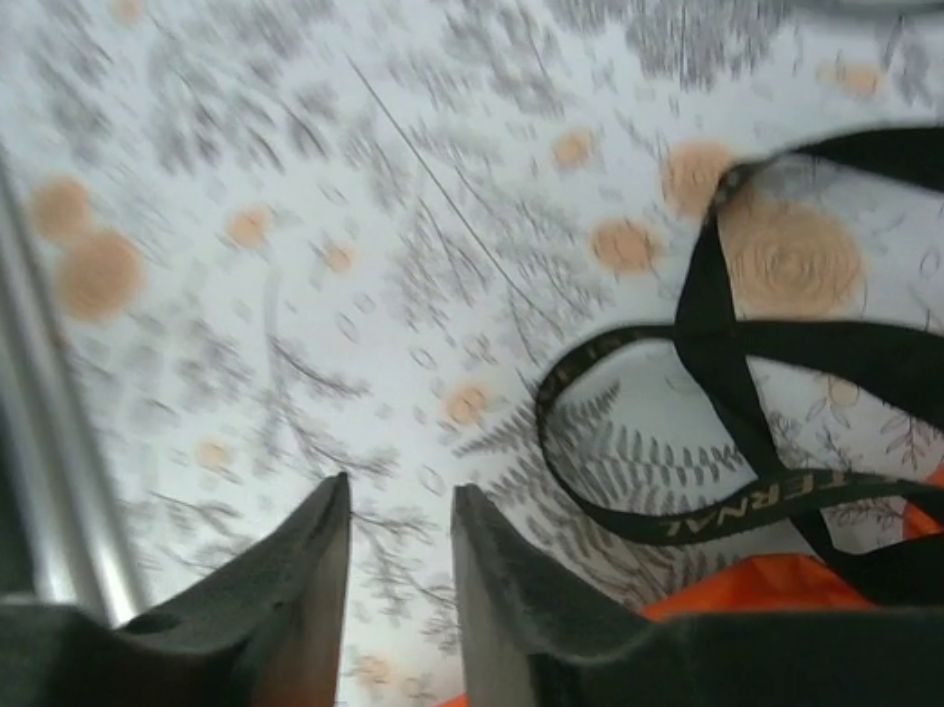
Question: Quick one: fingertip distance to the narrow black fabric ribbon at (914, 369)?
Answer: Roughly 0.187 m

